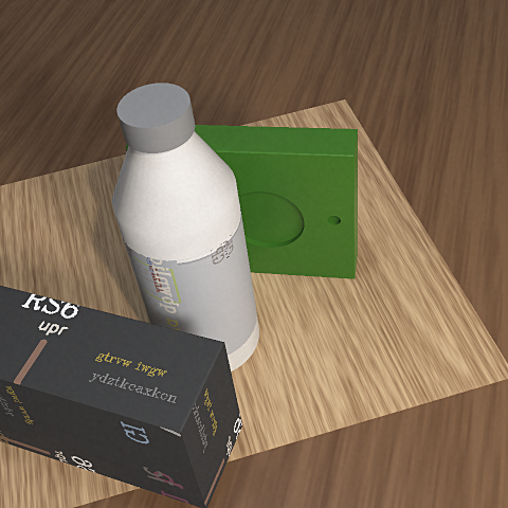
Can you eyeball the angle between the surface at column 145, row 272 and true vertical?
around 0 deg
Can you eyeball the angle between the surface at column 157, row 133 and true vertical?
around 0 deg
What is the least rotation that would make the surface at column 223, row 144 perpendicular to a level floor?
around 90 deg
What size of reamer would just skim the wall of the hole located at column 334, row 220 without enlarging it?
around 0.3 in
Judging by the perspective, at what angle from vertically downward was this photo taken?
around 43 deg
